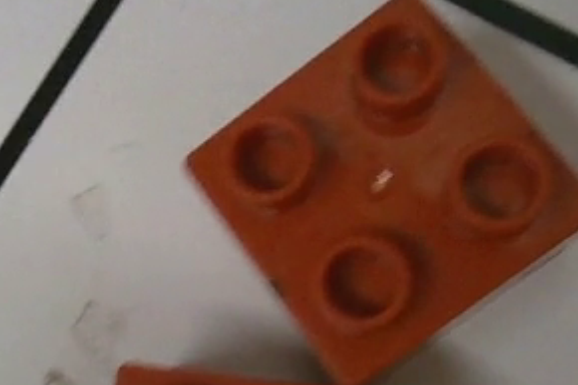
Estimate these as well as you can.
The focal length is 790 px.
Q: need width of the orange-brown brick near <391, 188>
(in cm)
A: 3.1
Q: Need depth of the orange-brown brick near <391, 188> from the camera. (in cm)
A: 8.3
